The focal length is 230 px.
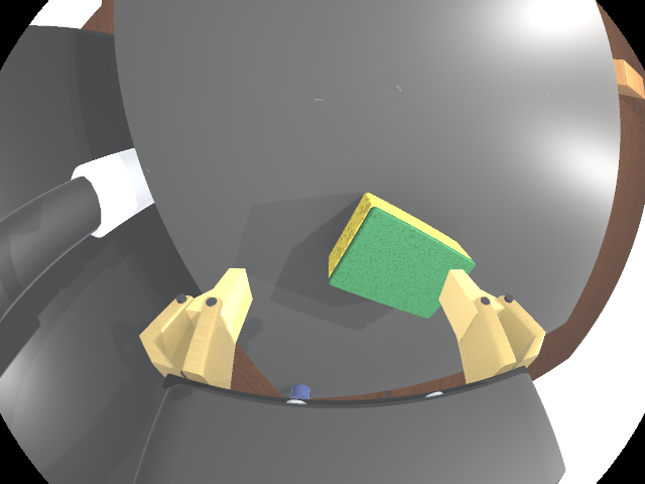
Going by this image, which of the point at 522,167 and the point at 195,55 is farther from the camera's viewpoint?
the point at 522,167

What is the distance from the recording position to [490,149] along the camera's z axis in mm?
144

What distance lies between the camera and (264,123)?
14.6 centimetres

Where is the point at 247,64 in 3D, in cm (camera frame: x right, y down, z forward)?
(-5.4, -12.8, 12.3)

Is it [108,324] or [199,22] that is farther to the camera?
[108,324]

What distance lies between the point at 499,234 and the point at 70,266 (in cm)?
63.0

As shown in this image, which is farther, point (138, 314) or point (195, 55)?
point (138, 314)

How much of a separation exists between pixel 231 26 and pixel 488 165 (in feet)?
0.771

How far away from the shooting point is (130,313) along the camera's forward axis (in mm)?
346

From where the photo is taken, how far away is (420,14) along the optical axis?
9.6 cm

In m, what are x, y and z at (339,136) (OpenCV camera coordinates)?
(0.012, -0.075, 0.150)

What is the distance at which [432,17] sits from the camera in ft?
0.314

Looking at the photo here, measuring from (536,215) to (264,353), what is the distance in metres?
0.377

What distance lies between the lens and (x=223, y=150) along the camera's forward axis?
155 mm

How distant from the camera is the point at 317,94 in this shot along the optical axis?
0.135 meters

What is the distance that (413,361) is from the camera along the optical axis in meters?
0.283

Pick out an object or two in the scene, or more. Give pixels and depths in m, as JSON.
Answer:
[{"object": "cylinder", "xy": [300, 391], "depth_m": 0.310}, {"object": "sponge", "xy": [394, 258], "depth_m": 0.153}]

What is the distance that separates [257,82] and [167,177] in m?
0.113
